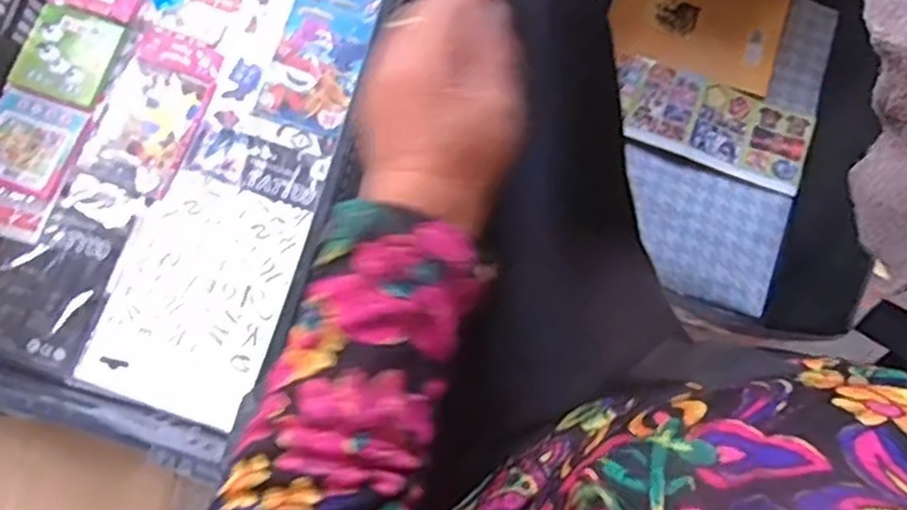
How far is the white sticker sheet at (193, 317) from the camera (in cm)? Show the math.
Endpoints: (236, 187), (153, 409)
Physical size ≈ 22.9 cm
Apparent size = √((236 - 153)² + (409 - 187)²) = 237 px
Focal length ≈ 740 px
Depth = focal length · physical size / apparent size = 740 · 22.9 / 237 = 71.5 cm
